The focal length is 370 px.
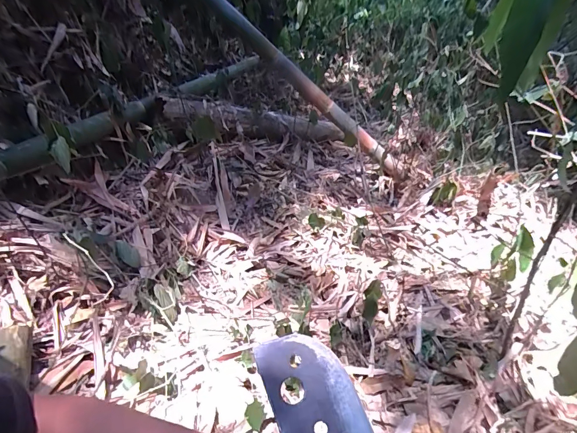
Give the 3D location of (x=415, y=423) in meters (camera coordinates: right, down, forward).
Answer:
(0.275, 0.448, 0.794)

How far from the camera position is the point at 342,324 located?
0.94 metres

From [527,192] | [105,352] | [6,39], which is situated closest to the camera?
[105,352]

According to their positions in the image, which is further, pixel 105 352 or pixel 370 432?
pixel 105 352

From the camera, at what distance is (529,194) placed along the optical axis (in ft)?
5.83

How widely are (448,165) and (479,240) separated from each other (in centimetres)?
31.5

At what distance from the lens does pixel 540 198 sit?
1.75 metres

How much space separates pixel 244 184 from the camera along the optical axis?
1.35 meters

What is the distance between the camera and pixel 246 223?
4.232ft

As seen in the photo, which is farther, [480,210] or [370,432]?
[480,210]

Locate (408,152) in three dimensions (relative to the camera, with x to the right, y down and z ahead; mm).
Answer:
(644, -343, 1976)

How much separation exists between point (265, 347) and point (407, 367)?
721 millimetres

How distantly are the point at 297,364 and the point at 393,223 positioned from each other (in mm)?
1162

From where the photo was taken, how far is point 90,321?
868mm

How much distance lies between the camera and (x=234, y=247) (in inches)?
46.73

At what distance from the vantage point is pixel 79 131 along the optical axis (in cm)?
122.3

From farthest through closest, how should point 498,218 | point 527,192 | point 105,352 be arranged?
point 527,192 → point 498,218 → point 105,352

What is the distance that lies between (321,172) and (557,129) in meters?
1.10

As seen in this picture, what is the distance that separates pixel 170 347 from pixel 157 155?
2.450 ft

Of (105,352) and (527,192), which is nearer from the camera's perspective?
(105,352)

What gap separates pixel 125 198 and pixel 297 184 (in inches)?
25.06

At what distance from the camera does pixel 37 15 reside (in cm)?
133.9

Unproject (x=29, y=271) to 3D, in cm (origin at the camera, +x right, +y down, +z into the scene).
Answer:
(-61.6, 13.0, 87.2)
